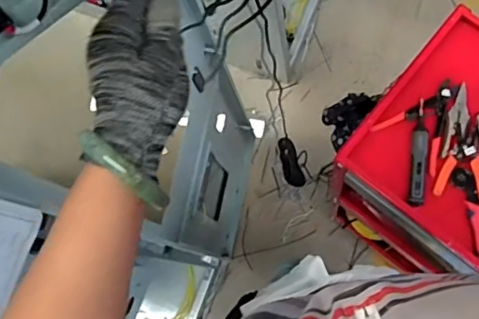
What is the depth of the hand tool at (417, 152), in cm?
101.8
